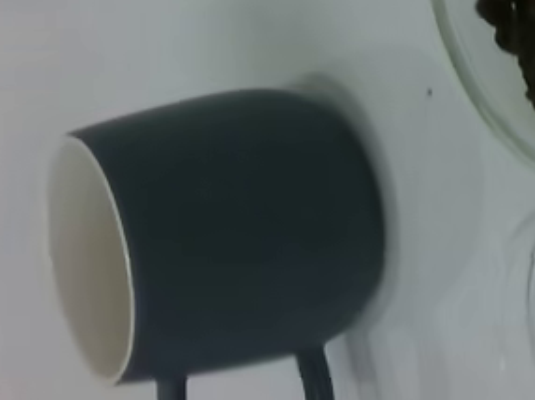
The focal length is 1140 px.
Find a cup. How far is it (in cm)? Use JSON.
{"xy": [217, 228], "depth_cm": 33.3}
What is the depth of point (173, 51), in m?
0.48
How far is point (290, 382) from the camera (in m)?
0.44
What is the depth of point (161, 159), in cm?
33.4
